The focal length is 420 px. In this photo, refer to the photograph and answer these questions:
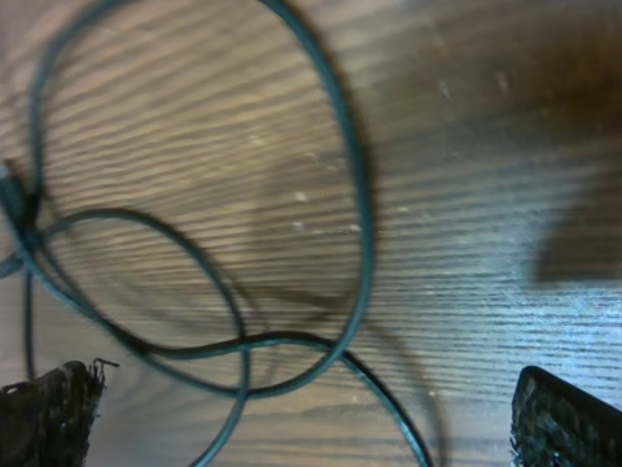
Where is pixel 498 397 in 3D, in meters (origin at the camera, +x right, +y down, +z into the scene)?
(0.060, 0.052, 0.134)

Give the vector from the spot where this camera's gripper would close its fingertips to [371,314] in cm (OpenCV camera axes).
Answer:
(2.1, -0.7, 4.8)

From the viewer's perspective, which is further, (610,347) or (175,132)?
(175,132)

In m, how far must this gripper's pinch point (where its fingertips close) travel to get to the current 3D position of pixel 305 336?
0.068

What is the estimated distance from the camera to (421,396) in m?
0.149

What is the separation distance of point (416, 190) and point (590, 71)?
4.7 cm

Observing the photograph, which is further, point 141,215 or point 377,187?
point 141,215

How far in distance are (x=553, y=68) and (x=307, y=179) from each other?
2.77 inches

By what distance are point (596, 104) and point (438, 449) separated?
128mm

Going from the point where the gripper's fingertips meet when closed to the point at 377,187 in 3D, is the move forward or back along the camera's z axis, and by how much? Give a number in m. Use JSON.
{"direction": "forward", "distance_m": 0.027}

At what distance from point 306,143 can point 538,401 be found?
0.088 m

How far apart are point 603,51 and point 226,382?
189 mm

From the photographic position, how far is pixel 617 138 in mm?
90

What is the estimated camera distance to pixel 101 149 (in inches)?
6.71

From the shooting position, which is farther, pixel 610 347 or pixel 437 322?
pixel 437 322

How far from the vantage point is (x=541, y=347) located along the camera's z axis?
0.392 feet

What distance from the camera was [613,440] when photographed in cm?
6.5

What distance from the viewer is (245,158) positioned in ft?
0.456

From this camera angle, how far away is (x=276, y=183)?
137 mm

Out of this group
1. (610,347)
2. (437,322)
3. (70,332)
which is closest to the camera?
(610,347)

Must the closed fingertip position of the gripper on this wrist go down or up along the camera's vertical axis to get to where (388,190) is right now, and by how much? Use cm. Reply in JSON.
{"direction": "up", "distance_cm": 4.7}

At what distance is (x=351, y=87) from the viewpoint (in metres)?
0.112

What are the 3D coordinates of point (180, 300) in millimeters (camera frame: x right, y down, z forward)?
(-59, 30, 191)

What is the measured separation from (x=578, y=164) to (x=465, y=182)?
0.083ft

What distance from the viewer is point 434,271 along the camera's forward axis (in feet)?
0.410

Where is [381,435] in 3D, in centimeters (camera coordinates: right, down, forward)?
(2.8, 8.1, 16.8)

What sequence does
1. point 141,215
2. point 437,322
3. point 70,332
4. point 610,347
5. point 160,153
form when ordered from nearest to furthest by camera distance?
point 610,347 < point 437,322 < point 160,153 < point 141,215 < point 70,332
